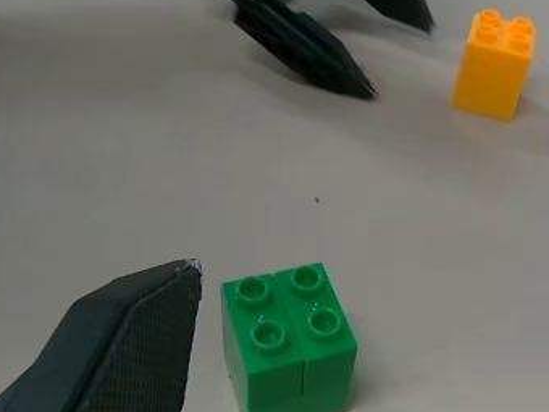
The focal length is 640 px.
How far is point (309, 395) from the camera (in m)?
0.171
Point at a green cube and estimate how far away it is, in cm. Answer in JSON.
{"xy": [291, 346], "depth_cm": 15.8}
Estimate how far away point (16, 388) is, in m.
0.063
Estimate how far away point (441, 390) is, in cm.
19.8
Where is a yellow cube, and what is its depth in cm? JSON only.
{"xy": [499, 47], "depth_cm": 28.5}
